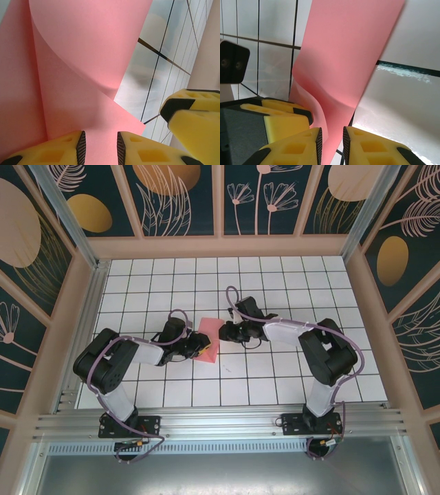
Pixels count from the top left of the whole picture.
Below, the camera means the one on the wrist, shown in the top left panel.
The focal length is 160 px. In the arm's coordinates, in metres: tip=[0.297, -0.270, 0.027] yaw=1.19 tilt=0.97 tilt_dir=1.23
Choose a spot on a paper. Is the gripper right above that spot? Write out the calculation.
Paper: pixel (91, 41)
Going straight down, the gripper lands at: (84, 129)
Offset right in the picture ≈ 0.014 m
Offset up in the picture ≈ 0.051 m
Picture right, in the arm's axes = (cos(yaw), sin(yaw)) = (cos(1.19), sin(1.19)) = (0.372, 0.928)
Picture up, in the arm's axes = (-sin(yaw), cos(yaw)) = (-0.928, 0.372)
Move = offset right × picture right + offset up × picture up = 0.014 × (0.372, 0.928) + 0.051 × (-0.928, 0.372) = (-0.042, 0.032) m
New position = tip + move = (0.297, -0.270) + (-0.042, 0.032) = (0.255, -0.238) m
Distance to move = √((-0.042)² + 0.032²) = 0.053 m
Lined up (within 0.02 m)? 0.053 ≥ 0.02, so no
